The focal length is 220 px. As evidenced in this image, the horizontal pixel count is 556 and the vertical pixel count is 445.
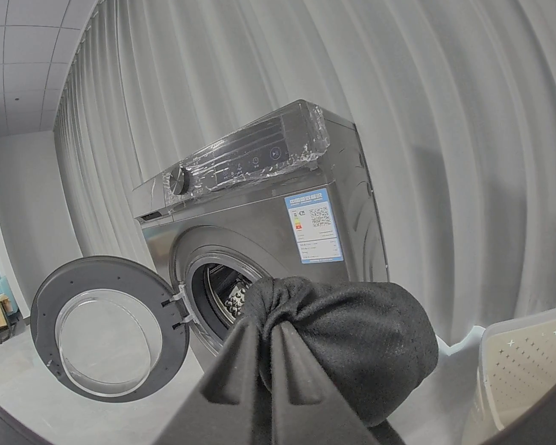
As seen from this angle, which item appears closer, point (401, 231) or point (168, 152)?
point (401, 231)

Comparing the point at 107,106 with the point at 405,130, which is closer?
the point at 405,130

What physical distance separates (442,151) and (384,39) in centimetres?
37.0

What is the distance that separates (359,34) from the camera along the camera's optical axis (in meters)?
0.543

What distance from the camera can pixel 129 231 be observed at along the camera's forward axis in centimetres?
156.9

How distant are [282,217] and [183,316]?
0.475 metres

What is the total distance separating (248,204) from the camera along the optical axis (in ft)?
1.229

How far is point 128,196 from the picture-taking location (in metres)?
1.427

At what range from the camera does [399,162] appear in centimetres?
62.4

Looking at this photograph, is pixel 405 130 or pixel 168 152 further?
pixel 168 152

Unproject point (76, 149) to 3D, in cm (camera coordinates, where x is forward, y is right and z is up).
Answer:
(192.4, -240.9, 83.8)

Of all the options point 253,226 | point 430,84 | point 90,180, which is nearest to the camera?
point 253,226

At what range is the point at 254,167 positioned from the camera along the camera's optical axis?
33.7 cm

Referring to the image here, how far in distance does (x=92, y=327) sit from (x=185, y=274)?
30.4 centimetres

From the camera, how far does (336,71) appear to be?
0.571 m

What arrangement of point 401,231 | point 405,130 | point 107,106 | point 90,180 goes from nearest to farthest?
point 405,130
point 401,231
point 107,106
point 90,180

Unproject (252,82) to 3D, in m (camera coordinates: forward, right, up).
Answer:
(0.802, -0.099, 0.577)

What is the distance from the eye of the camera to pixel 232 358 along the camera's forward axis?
0.067 m

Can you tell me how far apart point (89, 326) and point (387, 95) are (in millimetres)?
1078

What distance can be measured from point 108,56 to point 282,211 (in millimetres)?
1980

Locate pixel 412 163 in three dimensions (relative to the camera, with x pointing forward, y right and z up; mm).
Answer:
(617, 422, 175)

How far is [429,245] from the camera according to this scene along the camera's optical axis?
2.162 ft

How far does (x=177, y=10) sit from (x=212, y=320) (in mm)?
1419
